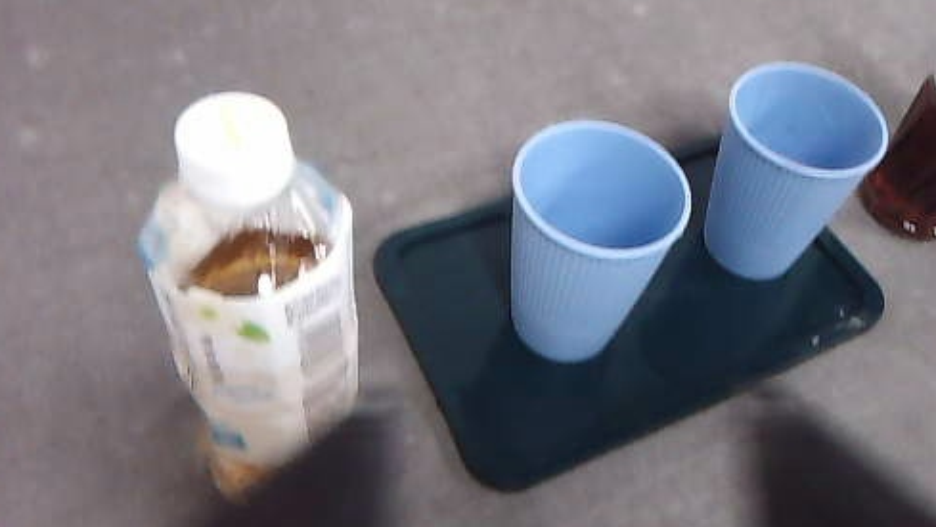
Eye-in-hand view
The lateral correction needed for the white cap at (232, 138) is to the left.
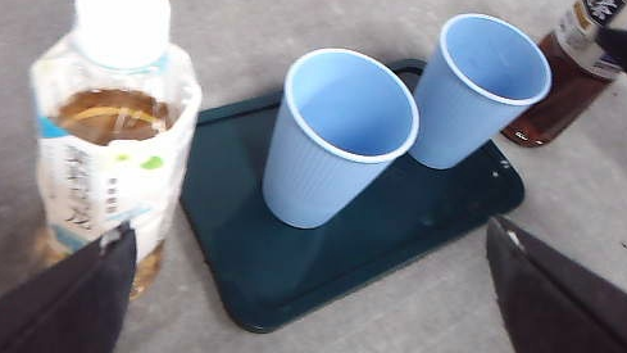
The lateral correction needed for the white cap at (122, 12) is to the left.
